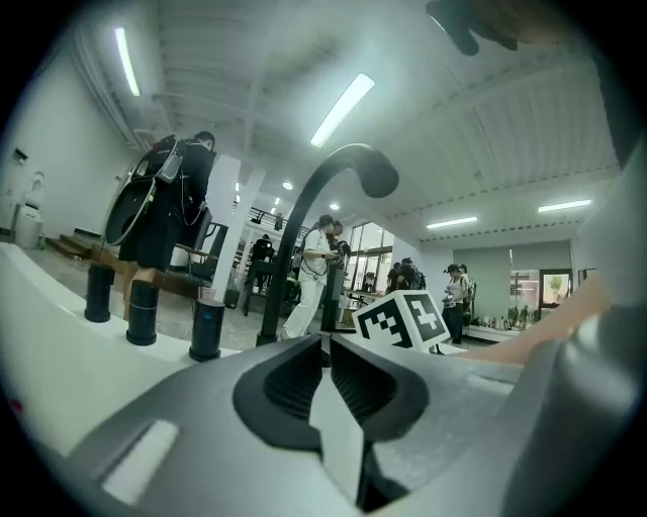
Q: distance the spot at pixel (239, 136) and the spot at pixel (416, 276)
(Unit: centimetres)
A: About 399.4 centimetres apart.
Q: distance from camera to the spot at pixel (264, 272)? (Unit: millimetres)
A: I'd estimate 2131 millimetres.
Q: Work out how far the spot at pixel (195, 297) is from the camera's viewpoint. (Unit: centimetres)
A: 190.7 centimetres or so.
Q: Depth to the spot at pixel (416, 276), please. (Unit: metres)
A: 2.414 metres from the camera.
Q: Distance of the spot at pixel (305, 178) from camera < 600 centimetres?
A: Yep
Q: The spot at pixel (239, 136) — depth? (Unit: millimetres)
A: 2059 millimetres or so.
